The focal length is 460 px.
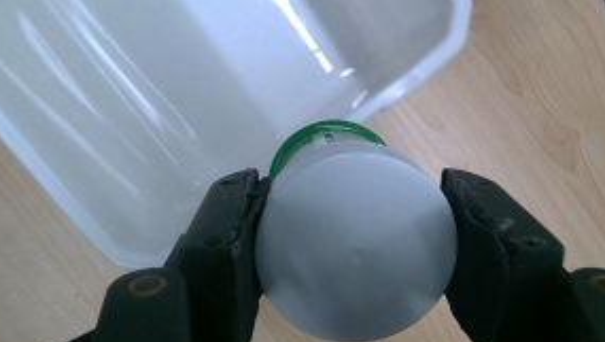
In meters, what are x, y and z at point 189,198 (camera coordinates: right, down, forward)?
(-0.075, 0.018, 0.309)

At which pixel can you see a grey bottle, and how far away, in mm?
(353,251), 87 mm

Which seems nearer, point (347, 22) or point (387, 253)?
point (387, 253)

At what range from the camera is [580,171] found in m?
0.32

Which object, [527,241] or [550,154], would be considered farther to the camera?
[550,154]

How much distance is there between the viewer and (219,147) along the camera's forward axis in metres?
0.30

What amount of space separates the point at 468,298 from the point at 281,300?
0.116 feet

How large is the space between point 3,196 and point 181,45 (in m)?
0.15

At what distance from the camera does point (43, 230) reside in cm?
30.8

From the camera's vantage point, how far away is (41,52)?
0.29 m

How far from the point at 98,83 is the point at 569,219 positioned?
1.095 ft

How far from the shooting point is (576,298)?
6.5 cm

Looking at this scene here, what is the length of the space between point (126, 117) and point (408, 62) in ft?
0.62

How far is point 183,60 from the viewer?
298 millimetres

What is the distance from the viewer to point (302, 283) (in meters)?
0.09

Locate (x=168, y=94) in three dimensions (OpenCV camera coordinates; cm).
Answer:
(-8.6, -4.9, 30.0)

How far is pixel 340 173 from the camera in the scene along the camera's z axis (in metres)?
0.09

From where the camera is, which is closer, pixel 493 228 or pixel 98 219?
pixel 493 228
